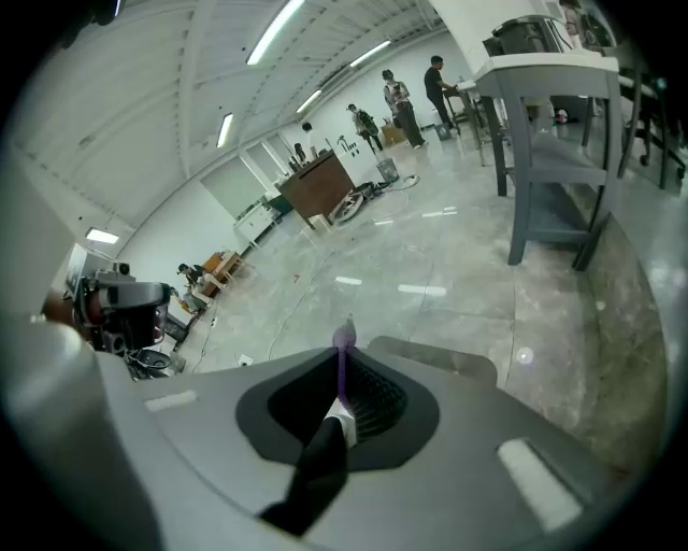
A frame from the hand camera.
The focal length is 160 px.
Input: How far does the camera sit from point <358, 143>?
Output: 3.02 metres.
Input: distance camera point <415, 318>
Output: 0.69 metres.
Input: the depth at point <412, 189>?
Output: 1.54 metres.
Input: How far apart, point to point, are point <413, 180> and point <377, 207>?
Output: 0.54 metres.
